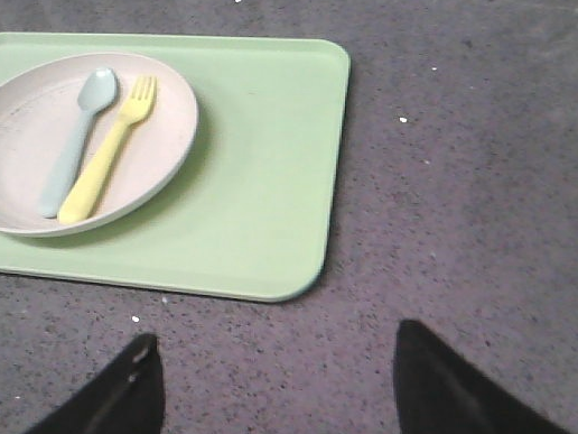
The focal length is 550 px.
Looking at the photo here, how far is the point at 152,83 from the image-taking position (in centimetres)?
48.2

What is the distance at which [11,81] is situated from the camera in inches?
18.70

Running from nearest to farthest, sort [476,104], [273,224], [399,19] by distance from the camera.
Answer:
[273,224]
[476,104]
[399,19]

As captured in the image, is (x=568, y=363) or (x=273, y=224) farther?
(x=273, y=224)

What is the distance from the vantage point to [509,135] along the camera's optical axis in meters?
0.42

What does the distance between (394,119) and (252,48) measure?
0.16m

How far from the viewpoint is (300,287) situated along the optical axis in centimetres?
34.0

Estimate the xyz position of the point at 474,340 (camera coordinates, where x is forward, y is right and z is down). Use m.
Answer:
(0.327, 0.108, 0.072)

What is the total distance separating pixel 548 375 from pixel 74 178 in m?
0.35

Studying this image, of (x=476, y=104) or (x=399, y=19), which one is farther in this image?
(x=399, y=19)

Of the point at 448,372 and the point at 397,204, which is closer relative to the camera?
the point at 448,372

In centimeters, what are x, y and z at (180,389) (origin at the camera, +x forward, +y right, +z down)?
(32.0, -6.3, 10.0)

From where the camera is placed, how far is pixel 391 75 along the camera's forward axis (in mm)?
478

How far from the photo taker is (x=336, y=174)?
0.41 meters

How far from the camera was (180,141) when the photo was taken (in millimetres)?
441

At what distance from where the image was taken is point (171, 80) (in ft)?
1.54

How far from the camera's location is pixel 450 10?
1.738 feet

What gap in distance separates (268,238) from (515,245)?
0.531 ft

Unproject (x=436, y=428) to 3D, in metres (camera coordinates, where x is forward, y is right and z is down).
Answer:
(0.090, 0.024, 0.034)

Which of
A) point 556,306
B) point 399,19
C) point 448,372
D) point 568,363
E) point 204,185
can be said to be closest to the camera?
point 448,372

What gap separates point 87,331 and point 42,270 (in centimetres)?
5.5

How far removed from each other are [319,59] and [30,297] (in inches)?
12.11
